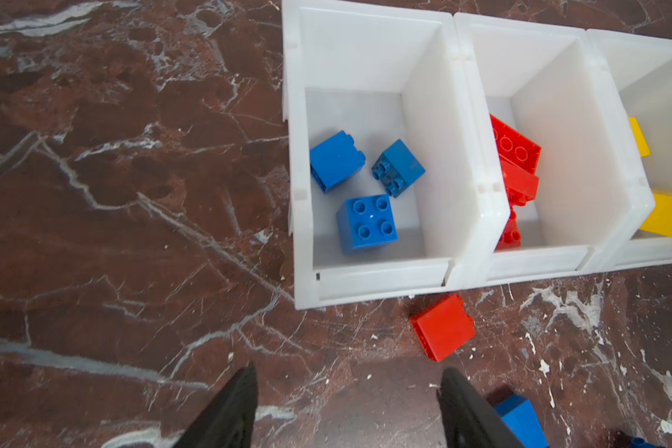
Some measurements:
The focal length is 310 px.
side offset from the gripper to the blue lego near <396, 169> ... Right 0.04 metres
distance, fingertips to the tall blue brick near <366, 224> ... 0.12 metres
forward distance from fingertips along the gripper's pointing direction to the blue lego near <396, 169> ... 0.16 metres
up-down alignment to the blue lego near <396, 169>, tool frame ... Up 0.01 metres
